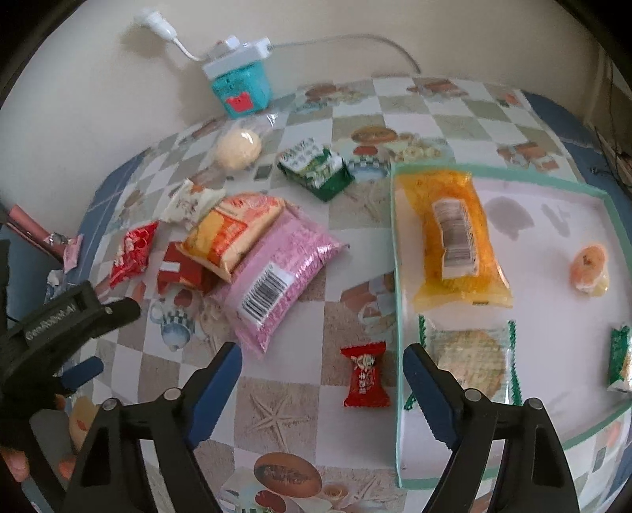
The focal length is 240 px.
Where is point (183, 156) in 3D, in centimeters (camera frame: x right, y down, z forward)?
(-24.1, -21.5, 34.0)

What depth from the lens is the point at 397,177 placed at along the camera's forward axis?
0.179 meters

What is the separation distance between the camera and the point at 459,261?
126mm

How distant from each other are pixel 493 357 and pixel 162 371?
0.899 feet

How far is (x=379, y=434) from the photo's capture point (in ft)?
0.441

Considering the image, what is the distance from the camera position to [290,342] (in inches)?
6.87

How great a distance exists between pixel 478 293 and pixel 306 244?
12.0 centimetres

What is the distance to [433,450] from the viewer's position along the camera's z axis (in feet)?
0.391

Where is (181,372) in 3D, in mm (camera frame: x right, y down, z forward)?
(-128, 87, 185)

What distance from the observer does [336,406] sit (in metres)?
0.149

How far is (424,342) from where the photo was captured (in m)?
0.140

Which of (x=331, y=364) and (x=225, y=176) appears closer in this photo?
(x=331, y=364)

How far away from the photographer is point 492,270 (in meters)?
0.124

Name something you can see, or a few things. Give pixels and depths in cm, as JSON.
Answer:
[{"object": "green-rimmed white tray", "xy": [399, 441], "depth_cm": 12.6}, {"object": "cracker pack", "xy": [469, 359], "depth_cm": 11.9}, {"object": "orange pack", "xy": [454, 233], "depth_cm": 12.9}, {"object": "small red candy", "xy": [365, 374], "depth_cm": 14.1}, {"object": "orange bag", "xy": [233, 233], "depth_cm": 16.7}, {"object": "pink pack", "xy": [276, 272], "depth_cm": 16.0}]

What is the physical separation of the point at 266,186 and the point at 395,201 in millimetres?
139

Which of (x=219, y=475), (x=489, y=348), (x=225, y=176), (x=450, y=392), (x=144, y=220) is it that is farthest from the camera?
(x=144, y=220)

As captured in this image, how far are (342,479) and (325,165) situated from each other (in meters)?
0.252
